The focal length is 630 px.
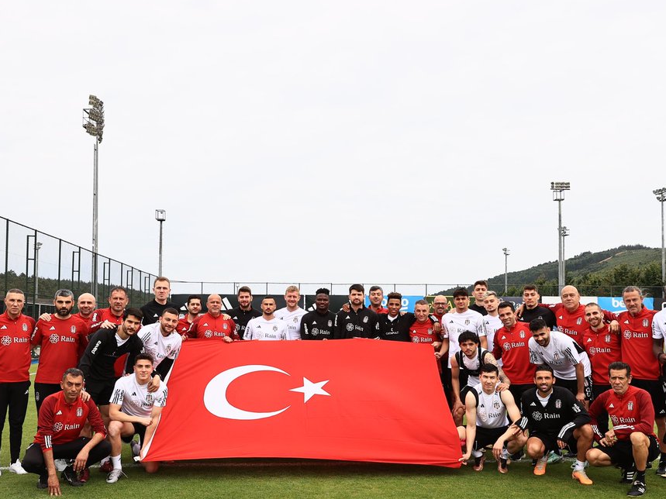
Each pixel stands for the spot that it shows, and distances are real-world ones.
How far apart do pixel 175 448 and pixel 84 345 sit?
64.2 inches

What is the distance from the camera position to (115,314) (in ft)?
25.2

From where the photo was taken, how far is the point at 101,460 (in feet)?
19.6

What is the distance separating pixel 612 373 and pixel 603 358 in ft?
2.82

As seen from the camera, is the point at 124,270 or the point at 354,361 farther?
the point at 124,270

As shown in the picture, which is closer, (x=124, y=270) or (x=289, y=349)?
(x=289, y=349)

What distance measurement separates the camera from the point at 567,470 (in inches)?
242

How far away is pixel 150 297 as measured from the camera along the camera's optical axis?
3887cm

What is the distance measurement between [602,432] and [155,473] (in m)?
4.37

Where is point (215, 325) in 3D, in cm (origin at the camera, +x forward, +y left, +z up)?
(807, 149, -98)

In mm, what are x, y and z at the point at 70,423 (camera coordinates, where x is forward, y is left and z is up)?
(5745, 2373, -1579)

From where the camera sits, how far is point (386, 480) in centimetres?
572

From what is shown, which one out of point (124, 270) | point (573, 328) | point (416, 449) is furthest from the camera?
point (124, 270)

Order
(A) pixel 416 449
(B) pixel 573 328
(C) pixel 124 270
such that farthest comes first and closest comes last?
(C) pixel 124 270, (B) pixel 573 328, (A) pixel 416 449

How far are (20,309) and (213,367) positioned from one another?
6.64 ft

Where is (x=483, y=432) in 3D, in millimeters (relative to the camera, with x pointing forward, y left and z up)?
(6397, -1561, -1903)

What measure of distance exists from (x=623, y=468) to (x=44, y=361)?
5808 mm

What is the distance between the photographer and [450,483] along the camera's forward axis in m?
5.65

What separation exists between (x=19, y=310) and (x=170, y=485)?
243cm

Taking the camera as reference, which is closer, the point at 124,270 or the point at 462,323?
the point at 462,323

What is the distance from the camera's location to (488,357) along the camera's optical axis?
6493 millimetres

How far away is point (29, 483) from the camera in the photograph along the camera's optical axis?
5.84 meters

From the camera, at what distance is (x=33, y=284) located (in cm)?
2154
